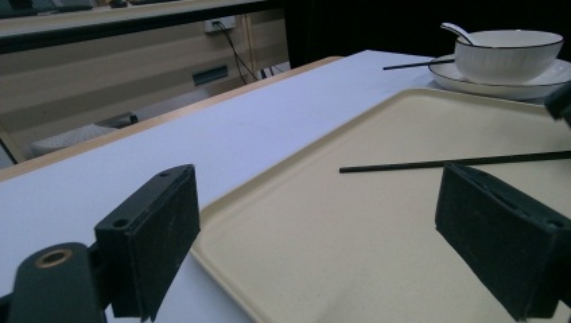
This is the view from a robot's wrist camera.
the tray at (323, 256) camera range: 19 centimetres
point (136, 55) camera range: 127 centimetres
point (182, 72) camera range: 141 centimetres
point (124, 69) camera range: 126 centimetres
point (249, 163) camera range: 31 centimetres
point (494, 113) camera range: 35 centimetres
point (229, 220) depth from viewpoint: 23 centimetres
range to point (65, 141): 130 centimetres
